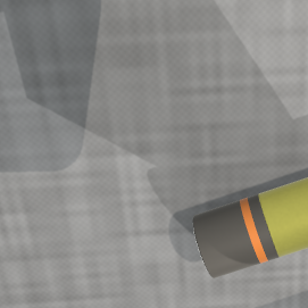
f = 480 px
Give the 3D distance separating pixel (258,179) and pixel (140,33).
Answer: It's about 4.0 centimeters.
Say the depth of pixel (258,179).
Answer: I'd say 10.5 centimeters.
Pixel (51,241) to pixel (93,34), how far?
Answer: Close to 4.8 centimeters.
